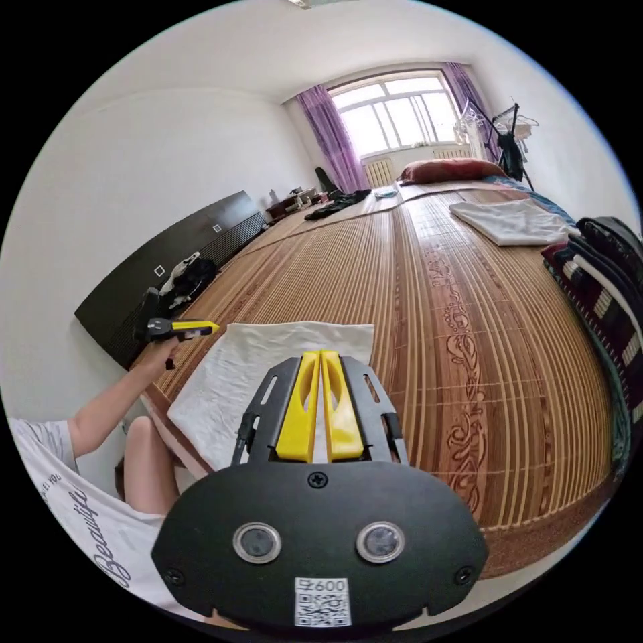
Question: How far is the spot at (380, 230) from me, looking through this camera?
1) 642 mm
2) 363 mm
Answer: 1

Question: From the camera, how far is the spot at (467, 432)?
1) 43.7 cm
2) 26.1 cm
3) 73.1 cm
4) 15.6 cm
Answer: 4

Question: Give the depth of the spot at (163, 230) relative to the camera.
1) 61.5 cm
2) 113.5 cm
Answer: 2

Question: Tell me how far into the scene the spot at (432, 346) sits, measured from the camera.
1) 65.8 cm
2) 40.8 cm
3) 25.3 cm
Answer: 3

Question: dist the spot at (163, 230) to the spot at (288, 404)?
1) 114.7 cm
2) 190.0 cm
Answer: 2

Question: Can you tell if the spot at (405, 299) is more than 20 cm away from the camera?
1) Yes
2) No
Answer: 1

